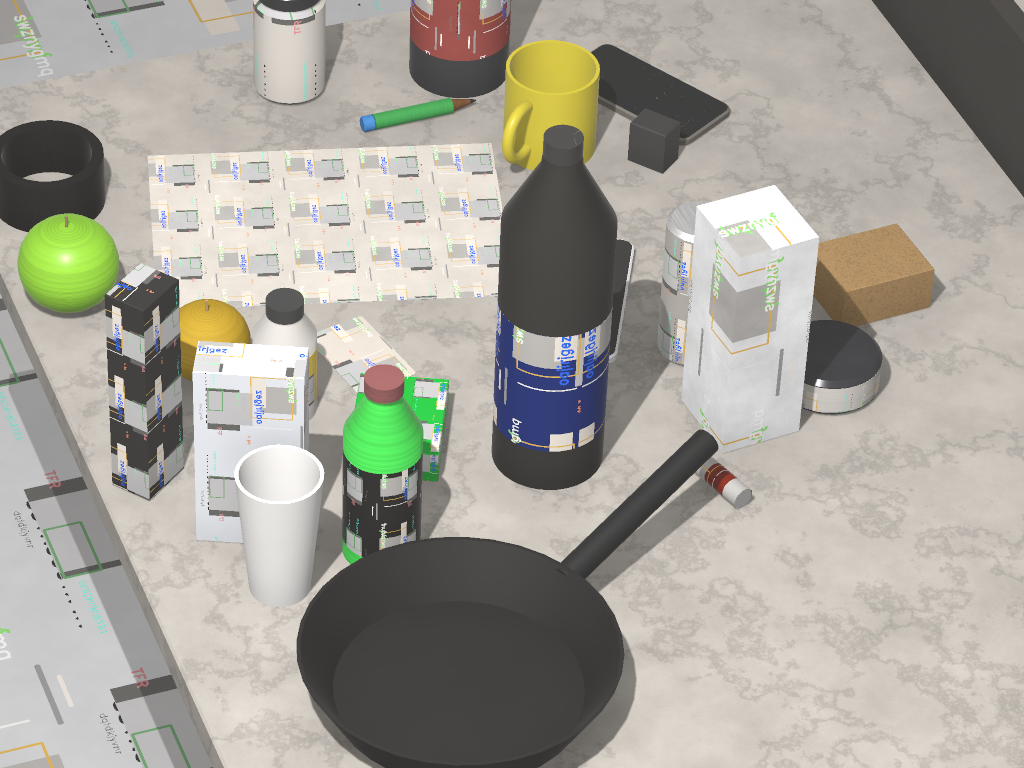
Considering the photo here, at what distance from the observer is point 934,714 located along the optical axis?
2.966m

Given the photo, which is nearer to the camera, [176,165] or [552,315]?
[552,315]

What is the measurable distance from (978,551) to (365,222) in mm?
622

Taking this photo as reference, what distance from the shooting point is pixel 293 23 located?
3454 mm

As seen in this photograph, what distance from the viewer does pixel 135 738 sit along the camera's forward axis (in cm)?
416.6

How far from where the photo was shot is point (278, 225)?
11.106 ft

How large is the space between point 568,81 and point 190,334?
481 millimetres

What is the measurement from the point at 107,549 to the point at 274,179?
3.420 ft

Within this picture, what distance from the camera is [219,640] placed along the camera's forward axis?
118.13 inches

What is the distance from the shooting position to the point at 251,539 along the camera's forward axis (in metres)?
2.989

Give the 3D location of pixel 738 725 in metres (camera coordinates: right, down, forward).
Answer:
(0.166, 0.251, 2.951)

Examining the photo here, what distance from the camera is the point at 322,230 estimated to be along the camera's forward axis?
338.2 cm

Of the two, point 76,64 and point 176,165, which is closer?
point 176,165

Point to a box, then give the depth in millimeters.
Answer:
(144, 381), 3037 millimeters

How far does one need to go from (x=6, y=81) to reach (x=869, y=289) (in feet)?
6.565

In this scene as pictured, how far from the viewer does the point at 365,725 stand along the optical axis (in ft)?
9.619

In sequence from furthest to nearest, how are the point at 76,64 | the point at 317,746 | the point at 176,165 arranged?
1. the point at 76,64
2. the point at 176,165
3. the point at 317,746

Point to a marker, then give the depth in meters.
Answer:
(412, 113), 3.493 meters

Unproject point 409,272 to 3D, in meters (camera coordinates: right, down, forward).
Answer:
(-0.085, -0.093, 3.343)
